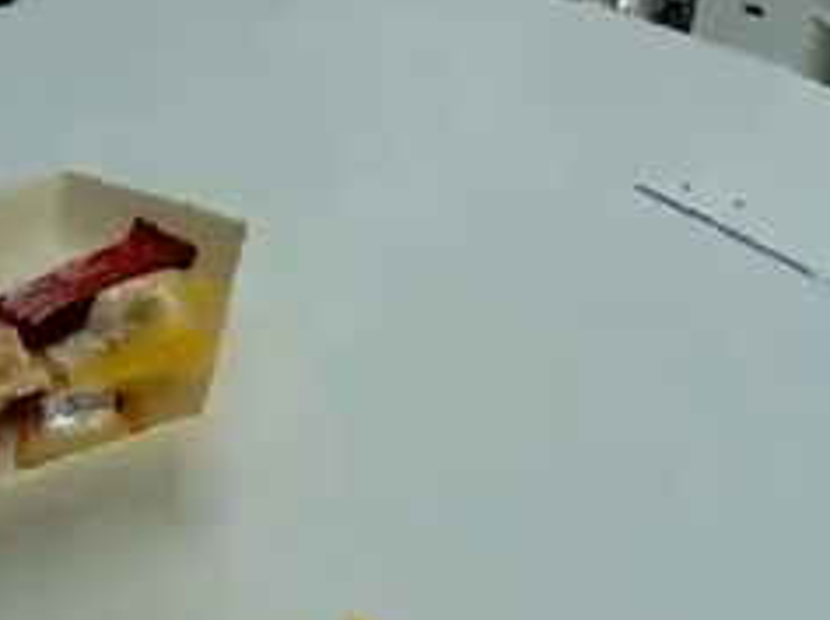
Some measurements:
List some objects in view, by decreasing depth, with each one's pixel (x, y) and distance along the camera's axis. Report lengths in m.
yellow wrapped candy: [162, 327]; 0.232 m
orange wrapped candy: [57, 425]; 0.219 m

